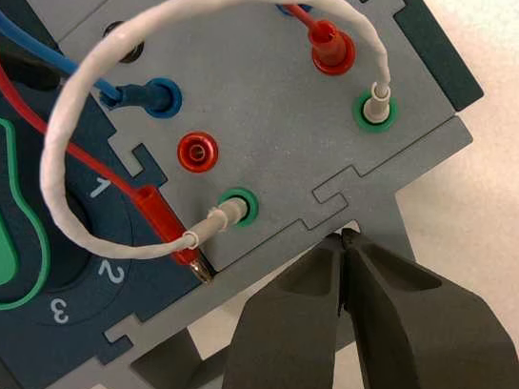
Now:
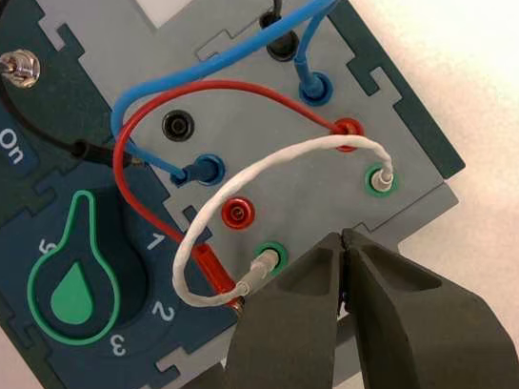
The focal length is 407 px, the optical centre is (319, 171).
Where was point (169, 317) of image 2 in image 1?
[118, 278]
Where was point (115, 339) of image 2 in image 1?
[56, 305]
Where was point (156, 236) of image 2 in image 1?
[101, 182]
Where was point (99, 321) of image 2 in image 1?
[27, 281]
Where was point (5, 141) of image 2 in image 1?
out of view
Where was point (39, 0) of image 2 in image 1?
out of view
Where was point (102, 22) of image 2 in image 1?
out of view
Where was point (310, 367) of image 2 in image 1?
on the gripper
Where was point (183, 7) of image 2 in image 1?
out of view
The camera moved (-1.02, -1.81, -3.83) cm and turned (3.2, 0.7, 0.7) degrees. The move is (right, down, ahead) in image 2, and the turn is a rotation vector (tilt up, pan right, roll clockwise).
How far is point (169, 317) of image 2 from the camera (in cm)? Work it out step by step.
Same point in image 1: (118, 278)
Lens distortion: small
Without the rotation = (118, 278) rotated by (-3.2, -0.7, -0.7) degrees = (110, 306)
Disparity in x = 110 - 169 = -59 px
Pixels from centre = 110 - 319 = -209 px
Depth = (focal length * move right - pixels from centre * move ahead) / disparity = (407 * (-1.02) - (-209) * (-3.83)) / (-59) = (-415.14 - 800.47) / (-59) = -1215.61 / (-59) = 20.6 cm
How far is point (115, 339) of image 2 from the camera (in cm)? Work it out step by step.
Same point in image 1: (56, 305)
Lens distortion: small
Without the rotation = (56, 305) rotated by (-3.2, -0.7, -0.7) degrees = (45, 335)
Disparity in x = 45 - 115 = -70 px
Pixels from centre = 45 - 319 = -274 px
Depth = (focal length * move right - pixels from centre * move ahead) / disparity = (407 * (-1.02) - (-274) * (-3.83)) / (-70) = (-415.14 - 1049.42) / (-70) = -1464.56 / (-70) = 20.9 cm
